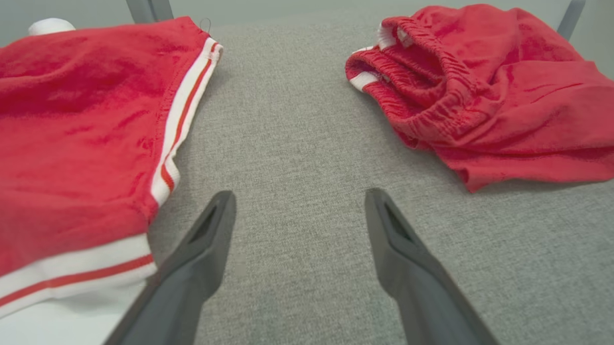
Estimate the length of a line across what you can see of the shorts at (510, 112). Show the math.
Physical span ≈ 15.6 cm
Edge pixels: (391, 17), (597, 181)
Span in the image = √((597 - 391)² + (181 - 17)²) = 263 px
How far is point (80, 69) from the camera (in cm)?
22.2
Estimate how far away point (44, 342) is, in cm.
13.2
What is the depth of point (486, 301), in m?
0.142
